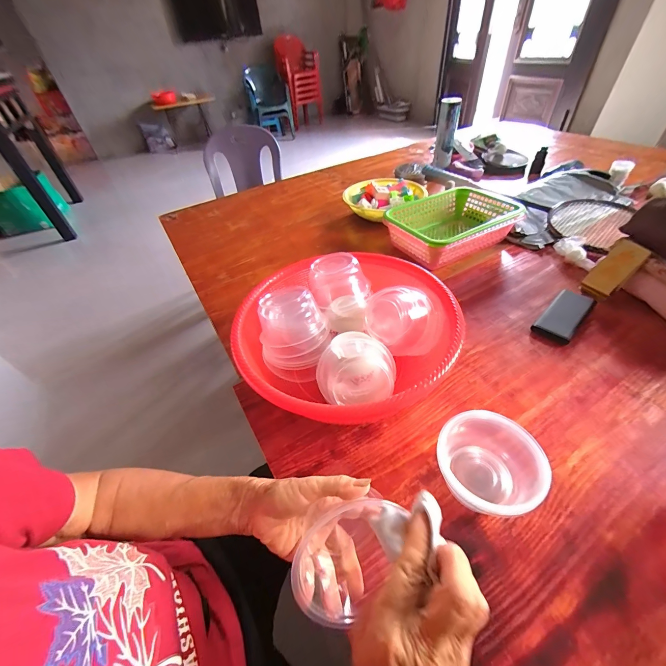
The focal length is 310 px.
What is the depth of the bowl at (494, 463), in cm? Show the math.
Endpoints: (437, 461), (549, 462)
Physical size ≈ 13.6 cm
Size in pixels = √((549 - 437)² + (462 - 461)²) = 112 px
Distance = focal length × physical size / size in pixels = 310 × 13.6 / 112 = 37.6 cm
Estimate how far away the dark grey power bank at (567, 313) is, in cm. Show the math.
Endpoints: (580, 293), (549, 339)
Physical size ≈ 10.5 cm
Size in pixels = √((580 - 549)² + (339 - 293)²) = 55 px
Distance = focal length × physical size / size in pixels = 310 × 10.5 / 55 = 59.2 cm
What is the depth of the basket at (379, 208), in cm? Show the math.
Endpoints: (356, 215), (415, 182)
Physical size ≈ 21.3 cm
Size in pixels = √((415 - 356)² + (215 - 182)²) = 68 px
Distance = focal length × physical size / size in pixels = 310 × 21.3 / 68 = 97.1 cm
